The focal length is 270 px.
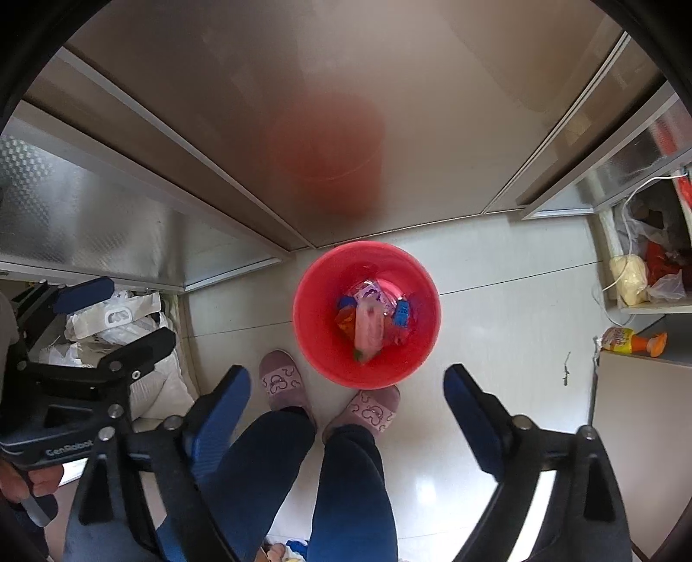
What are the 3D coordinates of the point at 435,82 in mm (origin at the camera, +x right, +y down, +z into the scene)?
(65, -159, 141)

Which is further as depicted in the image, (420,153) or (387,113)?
(420,153)

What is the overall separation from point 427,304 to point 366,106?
0.307 metres

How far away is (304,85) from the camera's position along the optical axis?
13.5 cm

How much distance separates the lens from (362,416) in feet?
1.738

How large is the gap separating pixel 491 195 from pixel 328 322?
0.373m

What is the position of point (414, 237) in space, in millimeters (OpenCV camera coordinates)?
(146, -128, 565)

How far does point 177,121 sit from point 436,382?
0.606m

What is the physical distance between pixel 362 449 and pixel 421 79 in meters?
0.566

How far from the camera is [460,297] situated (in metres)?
0.540

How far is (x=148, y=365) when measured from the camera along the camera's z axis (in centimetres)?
10.3

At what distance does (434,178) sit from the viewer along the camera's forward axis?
31.4 centimetres

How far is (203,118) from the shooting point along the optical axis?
0.447 feet

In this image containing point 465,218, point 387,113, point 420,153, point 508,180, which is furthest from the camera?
point 465,218

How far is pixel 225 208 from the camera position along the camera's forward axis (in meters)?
0.291

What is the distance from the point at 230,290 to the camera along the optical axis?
64.5 cm

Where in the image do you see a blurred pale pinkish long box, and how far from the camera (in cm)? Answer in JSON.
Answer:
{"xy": [369, 330], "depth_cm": 49.5}
